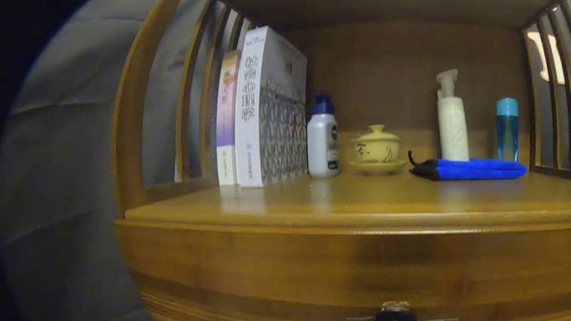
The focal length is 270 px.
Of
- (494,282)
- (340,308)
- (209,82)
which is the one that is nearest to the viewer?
(494,282)

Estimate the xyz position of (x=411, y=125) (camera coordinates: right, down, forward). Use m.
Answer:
(0.222, -0.081, 0.463)

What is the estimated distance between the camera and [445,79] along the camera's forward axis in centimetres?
37.3

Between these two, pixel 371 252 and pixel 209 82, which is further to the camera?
pixel 209 82

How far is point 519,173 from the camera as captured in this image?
256mm

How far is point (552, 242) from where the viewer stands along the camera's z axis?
0.293 ft

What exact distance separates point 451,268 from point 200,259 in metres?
0.170

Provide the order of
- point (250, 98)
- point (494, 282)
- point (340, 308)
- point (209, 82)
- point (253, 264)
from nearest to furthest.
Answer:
1. point (494, 282)
2. point (340, 308)
3. point (253, 264)
4. point (250, 98)
5. point (209, 82)

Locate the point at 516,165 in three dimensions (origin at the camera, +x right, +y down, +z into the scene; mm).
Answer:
(290, -8, 262)

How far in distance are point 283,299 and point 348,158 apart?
37.6cm

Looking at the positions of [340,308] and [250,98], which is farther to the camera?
[250,98]

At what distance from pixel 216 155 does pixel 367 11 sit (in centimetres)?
40.7

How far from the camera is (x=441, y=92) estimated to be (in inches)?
15.26

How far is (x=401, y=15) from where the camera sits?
44.9 centimetres

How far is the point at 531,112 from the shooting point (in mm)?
357

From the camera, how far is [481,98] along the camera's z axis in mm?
411

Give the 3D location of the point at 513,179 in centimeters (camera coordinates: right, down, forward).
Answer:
(27.4, 1.4, 25.0)

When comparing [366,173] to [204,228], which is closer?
[204,228]

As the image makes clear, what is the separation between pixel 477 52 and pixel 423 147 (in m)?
0.265

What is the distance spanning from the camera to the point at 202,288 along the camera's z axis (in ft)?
0.614

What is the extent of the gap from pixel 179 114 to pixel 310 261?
11.88 inches

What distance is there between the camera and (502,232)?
4.07 inches

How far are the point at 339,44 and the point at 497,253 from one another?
53.3 cm
